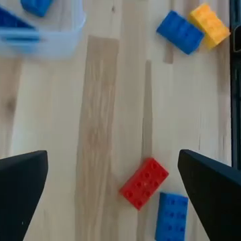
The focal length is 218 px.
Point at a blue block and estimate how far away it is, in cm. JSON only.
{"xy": [171, 215], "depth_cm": 28.7}
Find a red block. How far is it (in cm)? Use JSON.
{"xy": [144, 183], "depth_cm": 28.7}
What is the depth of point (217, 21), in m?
0.333
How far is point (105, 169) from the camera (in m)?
0.301
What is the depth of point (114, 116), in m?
0.313
